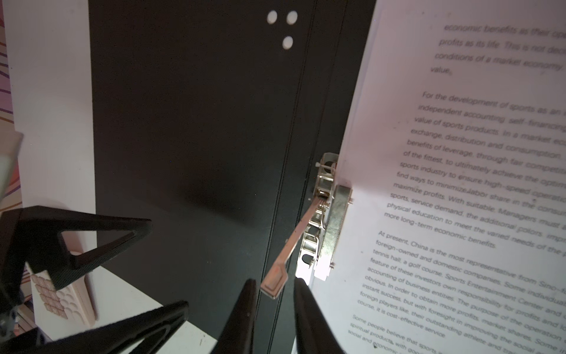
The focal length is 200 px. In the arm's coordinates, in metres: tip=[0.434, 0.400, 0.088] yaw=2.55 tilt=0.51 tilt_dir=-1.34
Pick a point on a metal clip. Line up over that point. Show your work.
Metal clip: at (332, 221)
Where the gripper would land: (276, 281)
Gap right in the picture ≈ 0.020 m
Gap up in the picture ≈ 0.013 m
Picture right, in the arm's axes = (cos(yaw), sin(yaw)) = (cos(2.55), sin(2.55)) = (-0.830, 0.558)
Picture up, in the arm's axes = (-sin(yaw), cos(yaw)) = (-0.558, -0.830)
Move = gap right * picture right + gap up * picture up = 0.020 * (-0.830, 0.558) + 0.013 * (-0.558, -0.830) = (-0.024, 0.000) m
New position = tip + move = (0.434, 0.400) + (-0.024, 0.000) = (0.410, 0.400) m
Length of the move = sqrt((-0.024)^2 + 0.000^2) = 0.024 m
Lined up already (within 0.02 m)? 0.024 >= 0.02, so no
